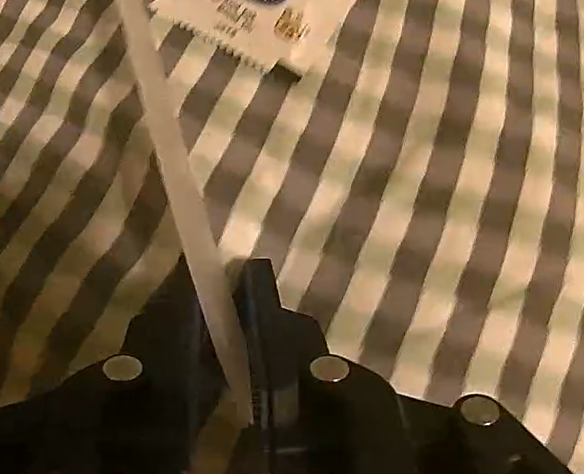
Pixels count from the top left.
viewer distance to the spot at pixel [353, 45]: 121 millimeters.
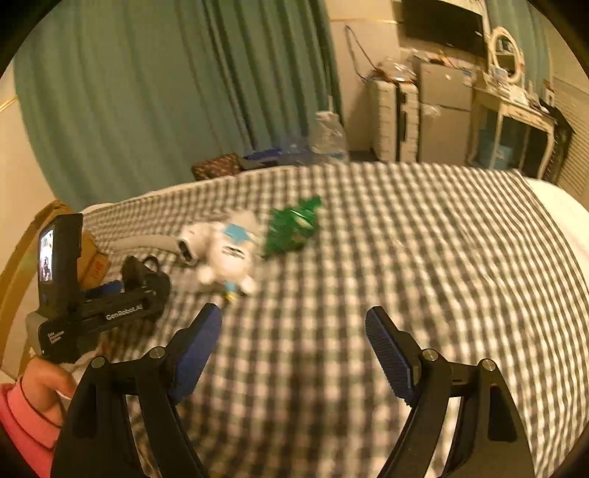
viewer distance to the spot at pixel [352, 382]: 133 millimeters.
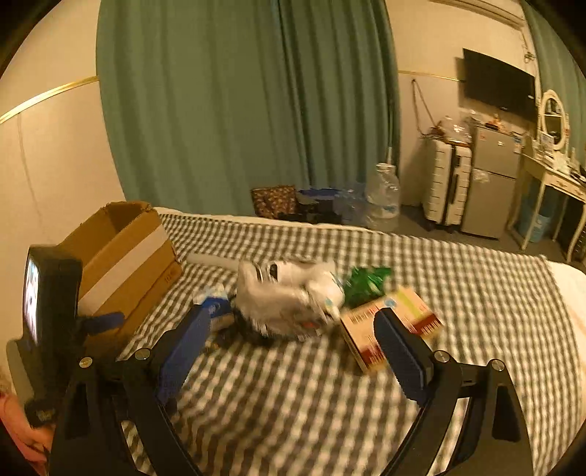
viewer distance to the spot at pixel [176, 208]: 902 millimeters.
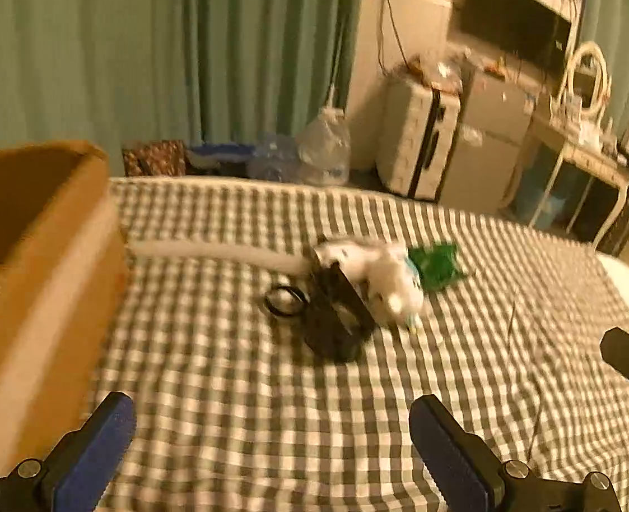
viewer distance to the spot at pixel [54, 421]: 145 millimeters.
